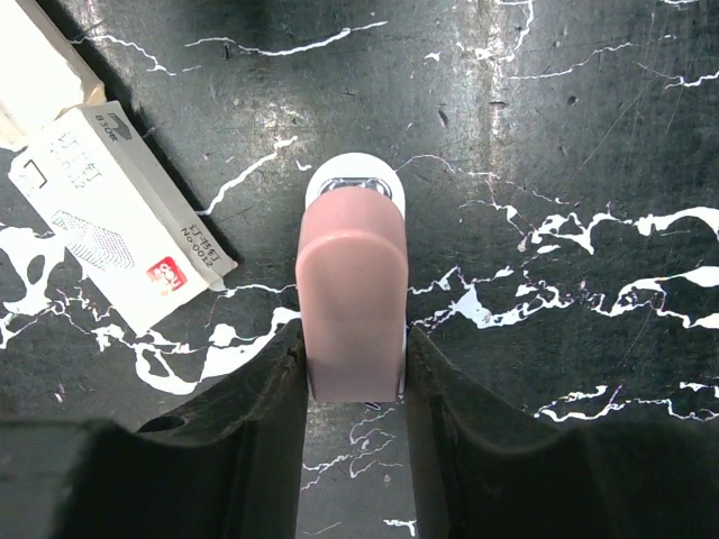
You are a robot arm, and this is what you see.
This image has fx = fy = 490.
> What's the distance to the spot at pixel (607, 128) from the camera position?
13.6 cm
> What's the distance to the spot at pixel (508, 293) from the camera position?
14.8 cm
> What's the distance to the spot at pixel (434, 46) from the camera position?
13.1 cm
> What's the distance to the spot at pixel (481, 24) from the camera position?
13.0 cm
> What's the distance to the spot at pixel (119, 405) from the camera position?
15.8 cm
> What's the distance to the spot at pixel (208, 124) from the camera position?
13.6 cm
